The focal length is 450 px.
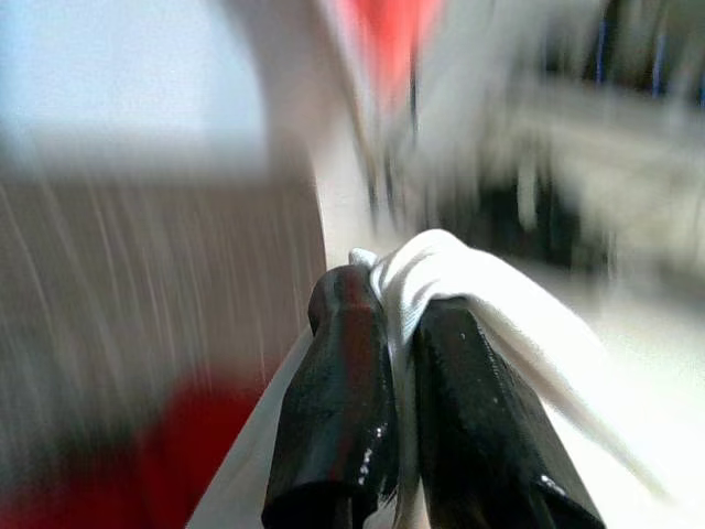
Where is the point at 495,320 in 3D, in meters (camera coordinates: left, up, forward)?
(-0.027, -0.011, 0.083)

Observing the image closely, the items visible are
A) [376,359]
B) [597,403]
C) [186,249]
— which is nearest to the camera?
[376,359]

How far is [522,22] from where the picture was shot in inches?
30.87

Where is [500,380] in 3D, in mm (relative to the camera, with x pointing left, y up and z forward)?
(-21, -17, 62)

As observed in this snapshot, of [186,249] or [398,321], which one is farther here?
[186,249]

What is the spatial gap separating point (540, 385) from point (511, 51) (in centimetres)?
83.7

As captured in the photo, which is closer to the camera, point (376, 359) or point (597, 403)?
point (376, 359)

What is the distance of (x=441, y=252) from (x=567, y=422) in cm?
4.5

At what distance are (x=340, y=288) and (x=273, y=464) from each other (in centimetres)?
3.3

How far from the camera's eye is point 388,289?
81mm

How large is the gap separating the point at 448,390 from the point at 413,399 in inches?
0.41

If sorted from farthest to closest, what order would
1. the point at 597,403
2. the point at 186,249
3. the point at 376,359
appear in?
the point at 186,249, the point at 597,403, the point at 376,359

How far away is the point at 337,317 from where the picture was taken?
0.073 meters

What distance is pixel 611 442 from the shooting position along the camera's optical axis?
0.090m

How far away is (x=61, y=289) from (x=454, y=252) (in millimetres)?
231

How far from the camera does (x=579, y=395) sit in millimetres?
91

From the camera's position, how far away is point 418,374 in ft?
0.232

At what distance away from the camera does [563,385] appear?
0.295 feet

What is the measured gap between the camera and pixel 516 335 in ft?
0.278

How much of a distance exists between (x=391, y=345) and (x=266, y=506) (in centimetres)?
3.0

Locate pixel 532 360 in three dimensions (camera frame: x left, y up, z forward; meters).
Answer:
(-0.036, -0.020, 0.087)

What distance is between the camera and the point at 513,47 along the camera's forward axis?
78.5cm
